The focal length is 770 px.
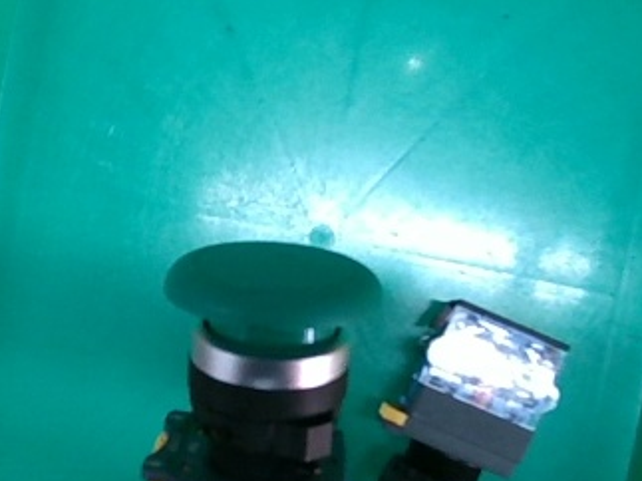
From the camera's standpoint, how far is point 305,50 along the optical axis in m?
0.238

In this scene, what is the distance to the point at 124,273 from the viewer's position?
237 millimetres

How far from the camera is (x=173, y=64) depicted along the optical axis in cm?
23.9

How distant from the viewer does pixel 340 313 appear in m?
0.138

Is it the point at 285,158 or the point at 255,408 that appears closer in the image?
the point at 255,408

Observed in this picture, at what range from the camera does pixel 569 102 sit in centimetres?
23.6

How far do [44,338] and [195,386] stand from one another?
11.8cm

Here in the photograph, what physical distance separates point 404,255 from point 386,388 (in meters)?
0.041

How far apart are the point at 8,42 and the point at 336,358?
0.166 metres

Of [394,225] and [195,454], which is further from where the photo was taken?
[394,225]

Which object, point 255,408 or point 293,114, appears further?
point 293,114

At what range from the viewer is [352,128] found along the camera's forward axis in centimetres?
23.7

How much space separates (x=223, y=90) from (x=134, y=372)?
0.091 meters

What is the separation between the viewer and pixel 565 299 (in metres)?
0.234

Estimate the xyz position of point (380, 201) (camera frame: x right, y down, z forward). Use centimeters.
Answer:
(1.8, -1.2, 23.6)

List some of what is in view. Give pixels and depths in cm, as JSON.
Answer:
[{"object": "green tray", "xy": [64, 106], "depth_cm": 23.9}, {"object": "green-capped button", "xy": [269, 307], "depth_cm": 13.4}]

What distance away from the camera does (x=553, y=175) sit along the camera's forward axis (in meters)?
0.235

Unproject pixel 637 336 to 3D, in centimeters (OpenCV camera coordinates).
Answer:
(9.6, 2.9, 23.3)
